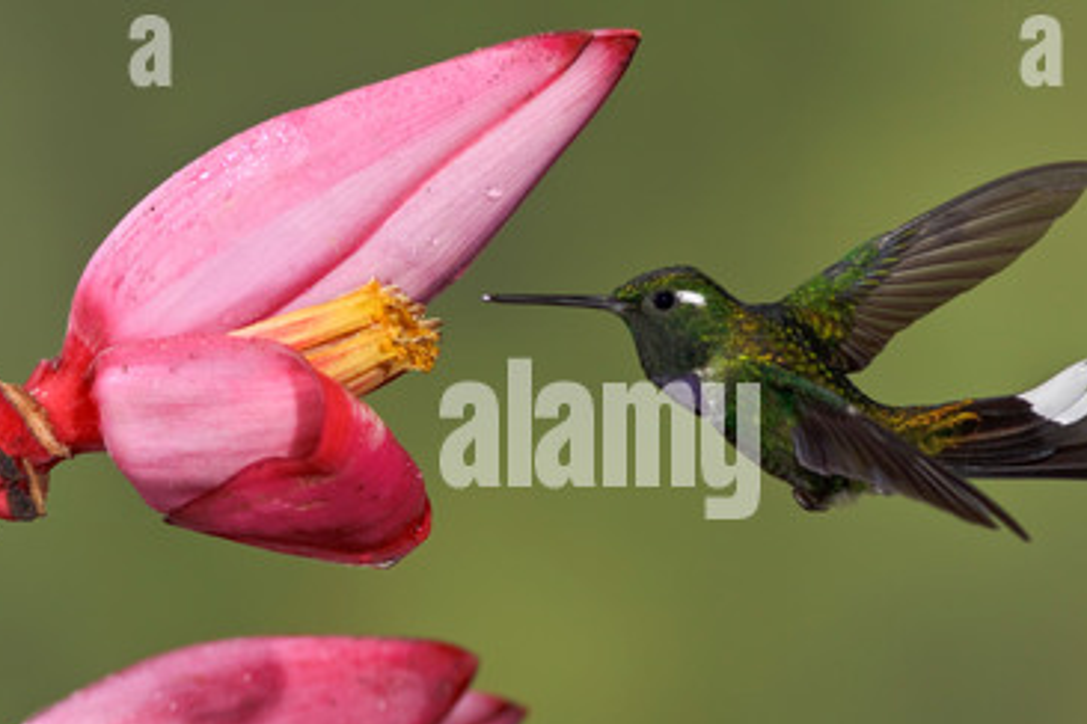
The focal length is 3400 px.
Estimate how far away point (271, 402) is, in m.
0.462
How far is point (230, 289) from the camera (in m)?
0.483
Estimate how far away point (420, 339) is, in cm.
49.3
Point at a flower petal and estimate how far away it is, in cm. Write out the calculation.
Location: (325, 194)
Endpoints: (69, 330), (634, 40)
Size in the image = √((634 - 69)² + (330 - 40)²) = 635 px
Physical size ≈ 9.0 cm
Depth = focal length · physical size / size in the image = 3400 · 9.0 / 635 = 48.2 cm
